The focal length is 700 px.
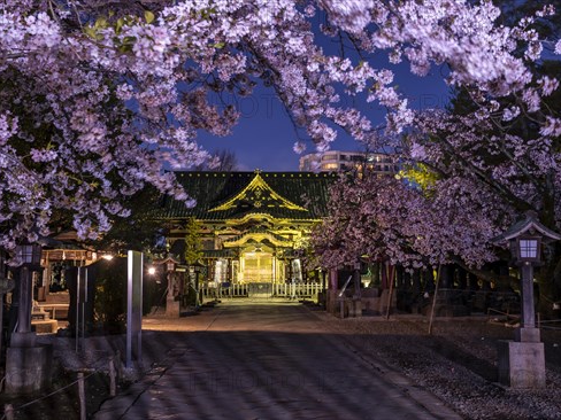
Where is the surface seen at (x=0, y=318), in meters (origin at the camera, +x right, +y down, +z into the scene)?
(-4.65, 1.81, 11.85)

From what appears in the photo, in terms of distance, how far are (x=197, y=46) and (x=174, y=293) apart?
2558 cm

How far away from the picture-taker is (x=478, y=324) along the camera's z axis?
23367 mm

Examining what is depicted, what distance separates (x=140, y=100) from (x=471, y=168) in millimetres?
15134

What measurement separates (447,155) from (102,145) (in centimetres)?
1786

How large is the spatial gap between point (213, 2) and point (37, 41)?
4.54 feet

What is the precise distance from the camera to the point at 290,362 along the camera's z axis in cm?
1415

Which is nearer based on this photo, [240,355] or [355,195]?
[240,355]

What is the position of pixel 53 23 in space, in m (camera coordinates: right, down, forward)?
(-1.74, -1.43, 5.45)

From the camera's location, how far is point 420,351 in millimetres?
15924

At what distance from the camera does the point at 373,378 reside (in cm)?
1204

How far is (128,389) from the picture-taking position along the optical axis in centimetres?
1100

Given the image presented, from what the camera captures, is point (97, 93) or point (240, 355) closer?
point (97, 93)

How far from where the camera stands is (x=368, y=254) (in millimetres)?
27718

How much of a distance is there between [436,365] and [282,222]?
3287 centimetres

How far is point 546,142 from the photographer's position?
65.3 ft

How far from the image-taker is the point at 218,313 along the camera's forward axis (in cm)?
3035

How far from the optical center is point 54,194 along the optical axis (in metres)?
8.92

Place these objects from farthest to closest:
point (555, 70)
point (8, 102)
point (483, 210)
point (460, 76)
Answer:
point (555, 70)
point (483, 210)
point (8, 102)
point (460, 76)

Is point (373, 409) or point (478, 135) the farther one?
point (478, 135)

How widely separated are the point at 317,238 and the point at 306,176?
2115cm

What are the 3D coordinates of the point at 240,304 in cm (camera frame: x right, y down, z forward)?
(-213, 509, 3787)

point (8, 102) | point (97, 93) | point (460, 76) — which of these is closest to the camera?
point (460, 76)
